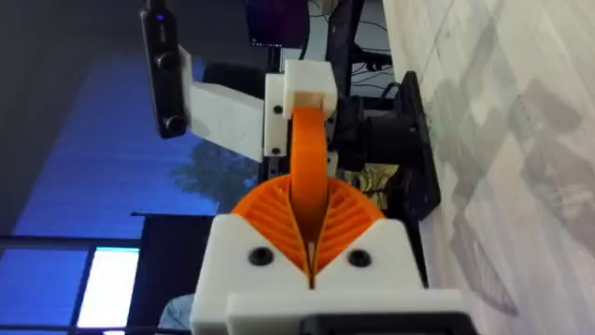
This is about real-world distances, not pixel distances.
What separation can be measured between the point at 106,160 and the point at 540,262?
2878mm

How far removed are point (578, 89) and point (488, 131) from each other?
93 mm

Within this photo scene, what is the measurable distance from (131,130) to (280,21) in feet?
5.173

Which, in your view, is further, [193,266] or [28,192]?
[28,192]

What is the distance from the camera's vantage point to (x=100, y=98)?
106.65 inches

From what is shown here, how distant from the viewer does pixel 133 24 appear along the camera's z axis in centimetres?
287.6

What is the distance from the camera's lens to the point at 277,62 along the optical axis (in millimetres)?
2272

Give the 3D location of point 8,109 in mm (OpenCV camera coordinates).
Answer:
(-2187, -436, 2612)

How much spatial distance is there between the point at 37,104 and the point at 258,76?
303.0cm

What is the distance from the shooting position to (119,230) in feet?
8.217

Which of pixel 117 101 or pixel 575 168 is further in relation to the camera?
pixel 117 101

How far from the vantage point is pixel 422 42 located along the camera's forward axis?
1.481 feet

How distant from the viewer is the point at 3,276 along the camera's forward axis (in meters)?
2.358

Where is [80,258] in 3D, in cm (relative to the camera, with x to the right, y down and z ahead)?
(-152.3, 64.2, 243.1)

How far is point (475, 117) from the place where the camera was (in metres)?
0.319

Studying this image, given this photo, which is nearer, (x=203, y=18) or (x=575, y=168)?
(x=575, y=168)

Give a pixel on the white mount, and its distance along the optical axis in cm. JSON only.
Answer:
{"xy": [307, 88], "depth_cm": 22.8}

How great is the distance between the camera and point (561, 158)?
0.217 m

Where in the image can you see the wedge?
[309,167]
